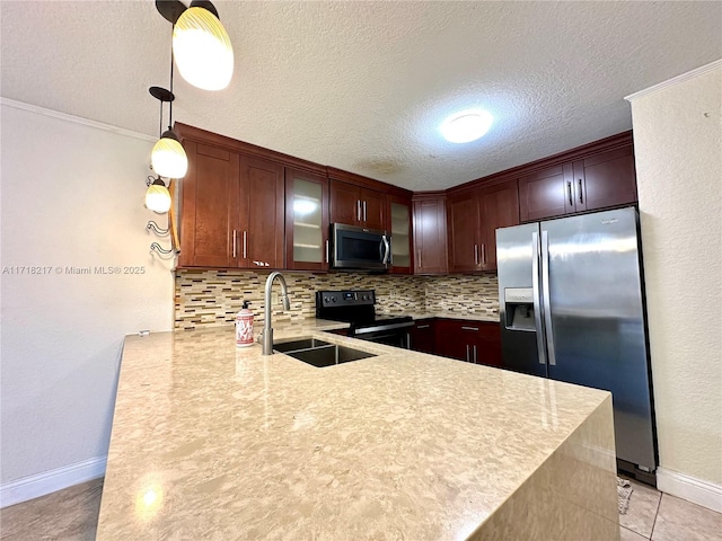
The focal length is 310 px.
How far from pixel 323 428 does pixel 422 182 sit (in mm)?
2913

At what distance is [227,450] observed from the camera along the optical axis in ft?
1.86

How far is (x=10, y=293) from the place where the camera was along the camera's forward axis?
1.78 meters

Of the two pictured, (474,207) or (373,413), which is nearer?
(373,413)

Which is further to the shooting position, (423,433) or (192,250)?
(192,250)

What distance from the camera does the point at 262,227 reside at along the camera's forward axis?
239cm

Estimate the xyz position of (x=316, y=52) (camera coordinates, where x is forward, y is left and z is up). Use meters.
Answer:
(1.42, 0.21, 1.01)

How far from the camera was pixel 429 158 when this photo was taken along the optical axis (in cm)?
257

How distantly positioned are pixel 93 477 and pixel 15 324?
1.08 m

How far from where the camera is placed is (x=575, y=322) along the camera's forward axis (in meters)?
1.92

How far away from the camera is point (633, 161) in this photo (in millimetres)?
2154

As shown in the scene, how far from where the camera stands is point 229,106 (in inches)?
71.6

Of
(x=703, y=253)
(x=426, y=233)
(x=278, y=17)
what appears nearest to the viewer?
(x=278, y=17)

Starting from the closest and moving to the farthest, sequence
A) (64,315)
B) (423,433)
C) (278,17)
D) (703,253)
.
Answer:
1. (423,433)
2. (278,17)
3. (703,253)
4. (64,315)

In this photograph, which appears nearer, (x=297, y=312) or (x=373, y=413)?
(x=373, y=413)

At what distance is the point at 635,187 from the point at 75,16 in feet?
10.6

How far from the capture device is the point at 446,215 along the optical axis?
3410mm

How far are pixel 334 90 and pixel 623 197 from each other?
84.4 inches

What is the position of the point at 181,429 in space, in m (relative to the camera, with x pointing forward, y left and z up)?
(0.65, 0.39, -0.34)

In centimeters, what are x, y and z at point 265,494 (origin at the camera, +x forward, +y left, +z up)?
(44, 14, -32)

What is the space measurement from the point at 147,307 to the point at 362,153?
6.49 ft

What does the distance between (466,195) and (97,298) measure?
3.26m

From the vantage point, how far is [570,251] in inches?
77.2
